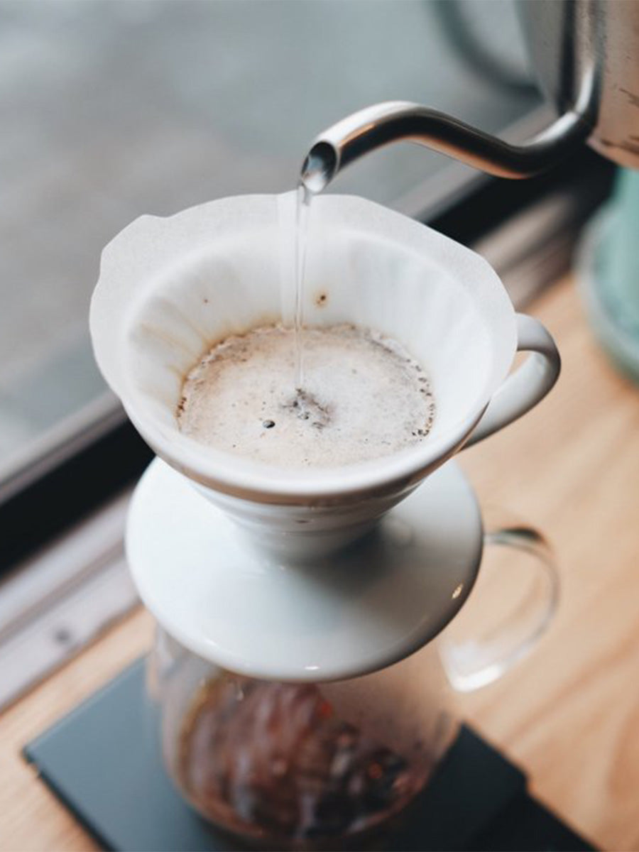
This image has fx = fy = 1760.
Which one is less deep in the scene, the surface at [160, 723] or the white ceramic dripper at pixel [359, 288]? The white ceramic dripper at pixel [359, 288].
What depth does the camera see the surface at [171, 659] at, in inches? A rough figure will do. 22 in.
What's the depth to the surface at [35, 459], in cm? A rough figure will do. 70 cm.
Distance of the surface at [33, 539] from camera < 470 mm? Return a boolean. False
